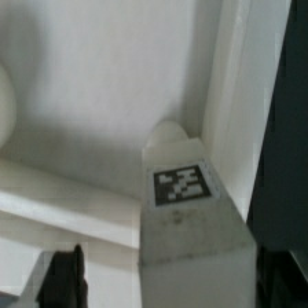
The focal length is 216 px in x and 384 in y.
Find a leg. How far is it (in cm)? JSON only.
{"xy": [179, 186], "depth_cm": 8.4}
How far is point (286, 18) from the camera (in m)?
0.109
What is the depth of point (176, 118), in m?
0.139
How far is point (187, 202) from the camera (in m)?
0.075
